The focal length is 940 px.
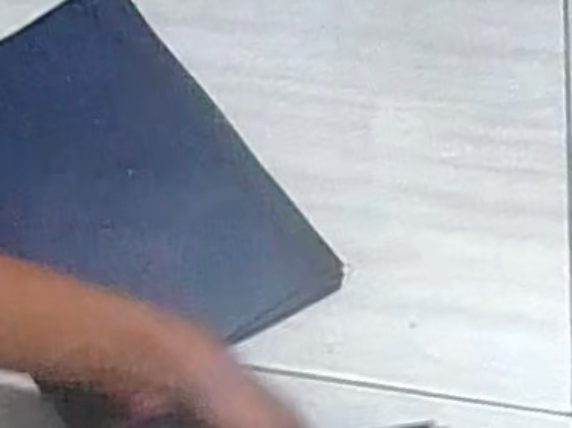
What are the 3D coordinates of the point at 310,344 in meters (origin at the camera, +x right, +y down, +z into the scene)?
(0.016, 0.089, 0.647)

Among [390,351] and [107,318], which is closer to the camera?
[107,318]

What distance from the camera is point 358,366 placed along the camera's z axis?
0.64m

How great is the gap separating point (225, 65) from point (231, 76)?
0.01 meters

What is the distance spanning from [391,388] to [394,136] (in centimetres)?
21.2

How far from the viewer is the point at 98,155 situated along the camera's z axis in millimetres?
715

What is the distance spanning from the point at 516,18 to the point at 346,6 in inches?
5.66

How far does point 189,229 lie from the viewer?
0.69m

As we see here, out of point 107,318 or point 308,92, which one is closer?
point 107,318

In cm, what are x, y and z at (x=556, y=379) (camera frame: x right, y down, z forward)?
(17.8, 10.9, 63.6)

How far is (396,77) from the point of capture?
778 mm

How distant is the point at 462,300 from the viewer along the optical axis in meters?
0.67

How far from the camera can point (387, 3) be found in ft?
2.71

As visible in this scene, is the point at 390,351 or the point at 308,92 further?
the point at 308,92

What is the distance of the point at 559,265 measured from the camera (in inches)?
26.90

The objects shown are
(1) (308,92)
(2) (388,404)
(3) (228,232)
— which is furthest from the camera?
(1) (308,92)

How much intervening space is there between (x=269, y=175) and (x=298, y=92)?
93mm

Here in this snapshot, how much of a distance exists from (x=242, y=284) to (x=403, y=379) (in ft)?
0.42

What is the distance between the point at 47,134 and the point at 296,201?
0.20m

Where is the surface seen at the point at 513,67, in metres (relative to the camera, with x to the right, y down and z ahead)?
(0.186, -0.121, 0.788)

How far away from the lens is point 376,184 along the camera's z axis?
2.375ft

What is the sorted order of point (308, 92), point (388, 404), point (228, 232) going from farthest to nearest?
point (308, 92) > point (228, 232) > point (388, 404)

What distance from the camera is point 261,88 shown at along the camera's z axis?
0.77 meters
